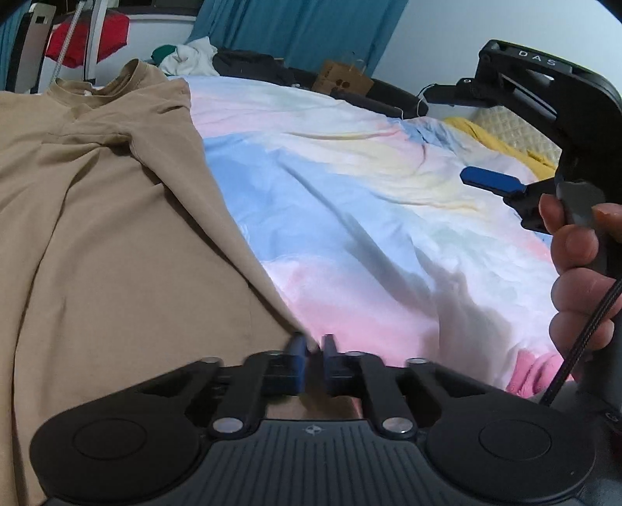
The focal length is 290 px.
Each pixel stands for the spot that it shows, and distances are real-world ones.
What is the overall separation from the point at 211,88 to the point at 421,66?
169.2cm

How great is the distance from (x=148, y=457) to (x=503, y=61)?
0.24 meters

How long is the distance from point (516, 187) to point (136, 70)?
21.30 inches

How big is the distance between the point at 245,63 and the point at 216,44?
1.763 ft

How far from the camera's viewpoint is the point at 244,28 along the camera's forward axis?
1.27 meters

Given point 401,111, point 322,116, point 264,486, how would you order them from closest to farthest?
1. point 264,486
2. point 322,116
3. point 401,111

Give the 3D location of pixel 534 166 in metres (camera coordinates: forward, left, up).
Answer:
(0.815, -0.856, 0.391)

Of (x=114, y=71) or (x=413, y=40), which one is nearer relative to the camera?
(x=114, y=71)

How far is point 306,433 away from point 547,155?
4.705 feet

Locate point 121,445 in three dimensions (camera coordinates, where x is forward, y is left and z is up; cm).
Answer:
(4.5, 4.3, -4.0)

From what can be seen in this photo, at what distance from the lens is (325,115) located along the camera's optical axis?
54.3 centimetres

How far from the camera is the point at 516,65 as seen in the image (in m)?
0.11

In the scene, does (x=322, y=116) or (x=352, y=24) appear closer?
(x=322, y=116)

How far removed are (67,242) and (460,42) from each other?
1.99 m

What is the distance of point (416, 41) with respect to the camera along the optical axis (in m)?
1.44

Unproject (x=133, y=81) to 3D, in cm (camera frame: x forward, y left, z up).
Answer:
(32.6, 29.0, 30.1)

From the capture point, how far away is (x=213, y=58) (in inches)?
40.24

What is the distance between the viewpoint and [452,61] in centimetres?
125.7

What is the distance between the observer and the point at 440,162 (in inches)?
24.78

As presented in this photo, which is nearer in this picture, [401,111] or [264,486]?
[264,486]

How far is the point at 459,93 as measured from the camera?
0.15m

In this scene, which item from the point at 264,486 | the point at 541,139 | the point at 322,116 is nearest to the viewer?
the point at 264,486

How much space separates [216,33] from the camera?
1.22 meters
